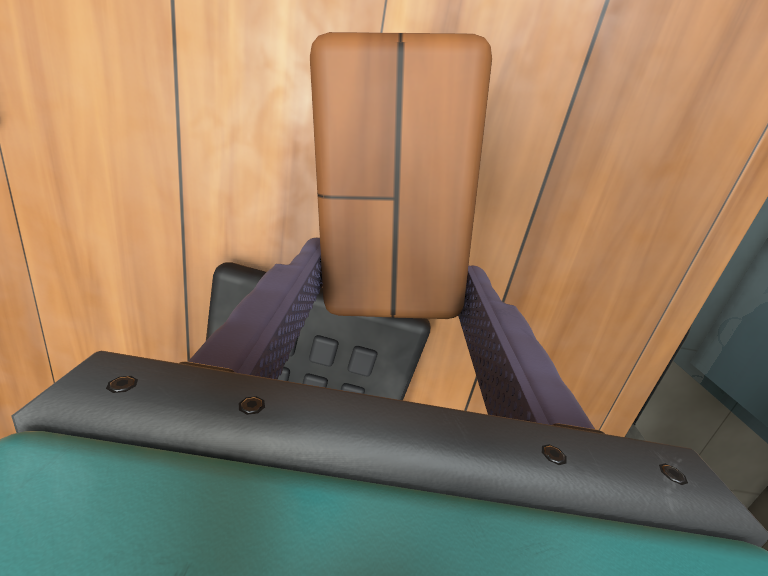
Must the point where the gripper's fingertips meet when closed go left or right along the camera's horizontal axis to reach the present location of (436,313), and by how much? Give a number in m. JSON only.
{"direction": "right", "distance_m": 0.020}

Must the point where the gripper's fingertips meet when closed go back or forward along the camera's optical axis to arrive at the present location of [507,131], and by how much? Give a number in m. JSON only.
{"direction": "forward", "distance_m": 0.066}

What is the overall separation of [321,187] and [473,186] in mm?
64

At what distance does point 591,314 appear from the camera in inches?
13.06

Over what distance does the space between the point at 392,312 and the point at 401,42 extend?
110mm

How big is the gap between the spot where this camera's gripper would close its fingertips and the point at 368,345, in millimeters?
131

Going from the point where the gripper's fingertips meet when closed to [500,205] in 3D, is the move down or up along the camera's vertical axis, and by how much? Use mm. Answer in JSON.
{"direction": "up", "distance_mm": 56}

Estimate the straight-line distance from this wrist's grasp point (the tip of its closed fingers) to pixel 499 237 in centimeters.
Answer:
13.7

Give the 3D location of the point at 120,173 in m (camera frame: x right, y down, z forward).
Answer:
(-0.209, -0.091, 0.297)

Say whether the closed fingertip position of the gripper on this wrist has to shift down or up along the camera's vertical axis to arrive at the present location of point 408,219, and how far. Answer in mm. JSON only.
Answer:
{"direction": "up", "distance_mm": 21}

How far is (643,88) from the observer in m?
0.26

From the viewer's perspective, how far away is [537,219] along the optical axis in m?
0.30

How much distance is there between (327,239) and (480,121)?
7.9 centimetres

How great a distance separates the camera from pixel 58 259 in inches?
12.96

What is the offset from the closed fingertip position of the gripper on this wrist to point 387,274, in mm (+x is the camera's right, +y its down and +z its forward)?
(-4, 3, -36)

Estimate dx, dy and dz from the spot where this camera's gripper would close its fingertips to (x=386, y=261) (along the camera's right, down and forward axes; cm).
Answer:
(-0.4, -0.3, -3.9)

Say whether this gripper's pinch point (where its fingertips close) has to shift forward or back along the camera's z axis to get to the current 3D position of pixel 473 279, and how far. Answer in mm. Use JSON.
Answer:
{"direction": "back", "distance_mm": 23}

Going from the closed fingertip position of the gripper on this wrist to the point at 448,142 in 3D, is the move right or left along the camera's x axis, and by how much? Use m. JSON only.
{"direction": "right", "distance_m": 0.020}

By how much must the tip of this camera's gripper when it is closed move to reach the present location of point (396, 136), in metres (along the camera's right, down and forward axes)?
(0.000, -0.051, -0.060)

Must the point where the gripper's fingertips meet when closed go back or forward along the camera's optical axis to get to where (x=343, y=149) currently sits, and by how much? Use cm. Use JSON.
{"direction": "back", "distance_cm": 5.8}
